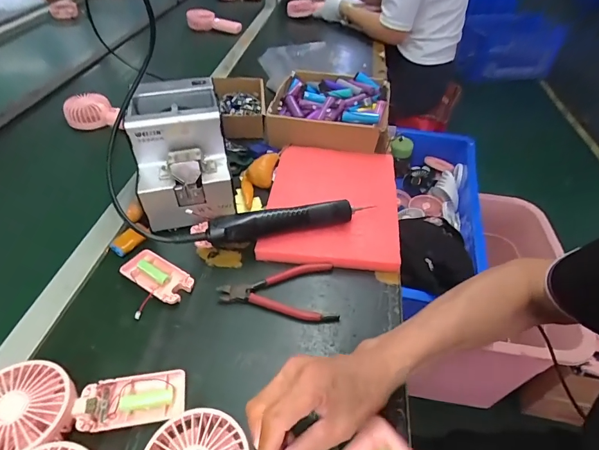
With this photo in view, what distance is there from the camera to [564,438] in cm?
27.3

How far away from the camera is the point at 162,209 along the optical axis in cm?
50.5

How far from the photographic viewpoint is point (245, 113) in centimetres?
72.3

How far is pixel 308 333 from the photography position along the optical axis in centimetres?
42.5

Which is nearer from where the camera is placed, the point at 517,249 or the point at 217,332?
the point at 217,332

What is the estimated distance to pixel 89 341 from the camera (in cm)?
42.2

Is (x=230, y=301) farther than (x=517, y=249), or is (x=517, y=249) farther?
(x=517, y=249)

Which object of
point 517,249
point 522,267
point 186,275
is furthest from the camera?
point 517,249

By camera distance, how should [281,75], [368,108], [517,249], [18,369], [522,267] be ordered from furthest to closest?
[517,249]
[281,75]
[368,108]
[522,267]
[18,369]

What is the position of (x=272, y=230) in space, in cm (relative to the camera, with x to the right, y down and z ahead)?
(-3.7, 0.7, 49.2)

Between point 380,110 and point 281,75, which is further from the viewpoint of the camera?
point 281,75

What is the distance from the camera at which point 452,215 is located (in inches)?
34.30

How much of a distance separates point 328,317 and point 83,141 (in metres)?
0.609

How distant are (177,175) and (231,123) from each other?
24.0cm

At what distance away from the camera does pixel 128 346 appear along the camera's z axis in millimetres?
414

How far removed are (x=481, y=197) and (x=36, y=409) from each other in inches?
39.81

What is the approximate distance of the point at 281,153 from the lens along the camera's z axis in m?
0.656

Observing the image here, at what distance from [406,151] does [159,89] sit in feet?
2.229

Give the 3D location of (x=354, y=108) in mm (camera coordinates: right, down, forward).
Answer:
(101, -214, 671)

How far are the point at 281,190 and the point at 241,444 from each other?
477 mm

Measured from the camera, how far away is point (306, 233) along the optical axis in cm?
50.2

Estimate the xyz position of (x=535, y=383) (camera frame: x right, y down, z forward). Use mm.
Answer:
(563, 379, 875)

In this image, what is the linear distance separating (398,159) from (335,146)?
0.411 m
